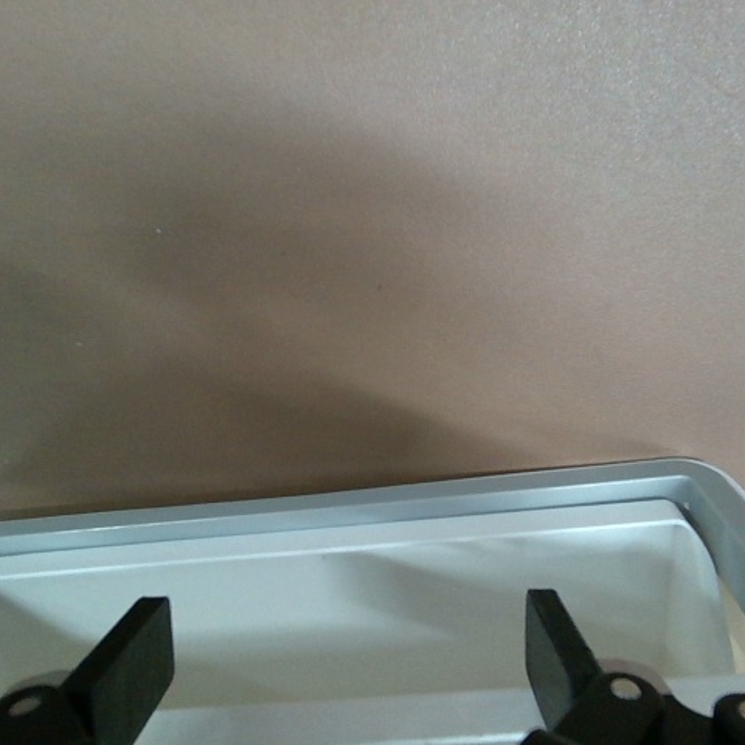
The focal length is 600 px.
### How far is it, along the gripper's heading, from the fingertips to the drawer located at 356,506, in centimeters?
3.1

